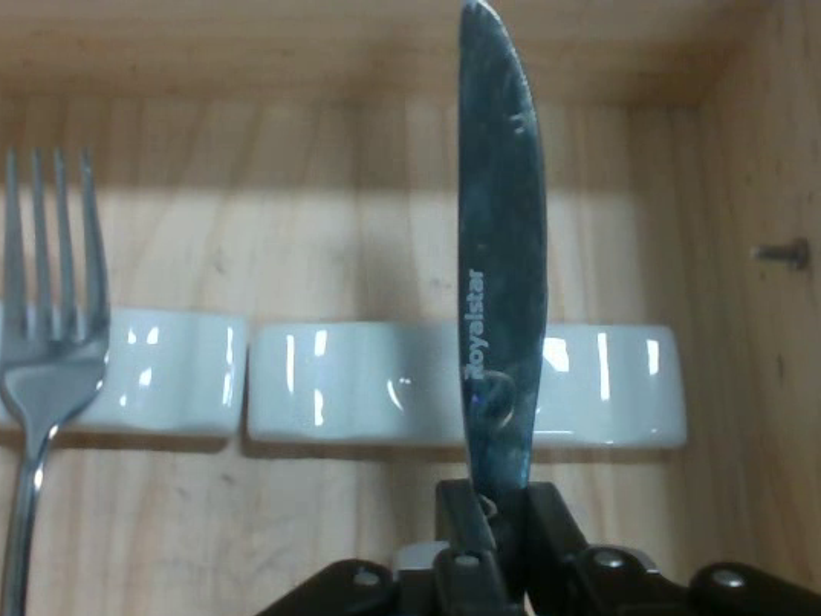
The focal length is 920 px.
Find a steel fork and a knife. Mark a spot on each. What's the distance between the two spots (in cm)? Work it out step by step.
Steel fork: at (54, 344), depth ≈ 22.7 cm
Knife: at (502, 164), depth ≈ 17.5 cm
Gap across the image ≈ 10.6 cm
Depth gap = 22.7 - 17.5 = 5.2 cm
Distance = √(gap across the image² + depth gap²) = √(10.6² + 5.2²) = 11.8 cm
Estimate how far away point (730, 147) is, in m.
0.25
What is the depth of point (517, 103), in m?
0.17
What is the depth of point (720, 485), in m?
0.23
